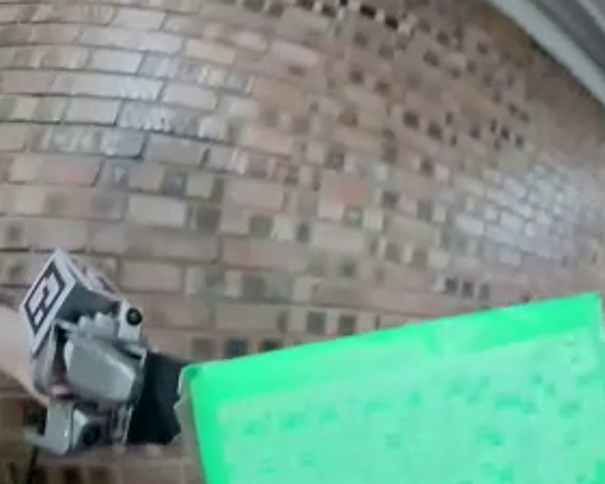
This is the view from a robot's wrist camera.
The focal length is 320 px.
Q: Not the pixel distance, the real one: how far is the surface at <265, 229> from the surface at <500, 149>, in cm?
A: about 75.6cm
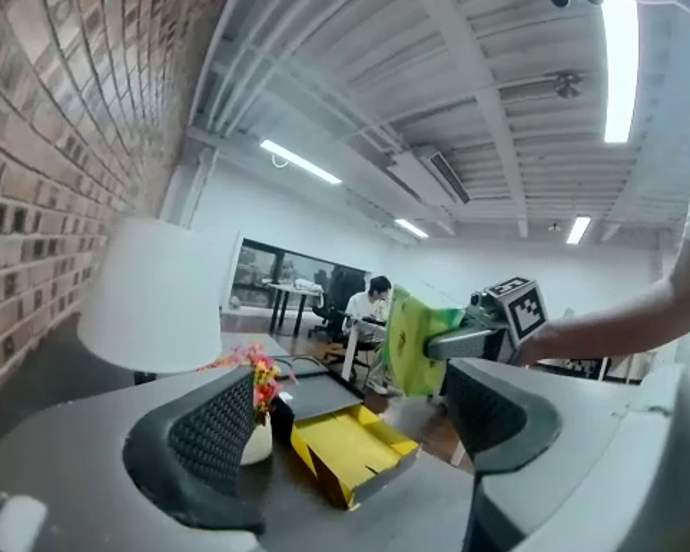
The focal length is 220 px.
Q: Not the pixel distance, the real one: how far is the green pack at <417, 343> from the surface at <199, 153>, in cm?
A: about 336.8cm
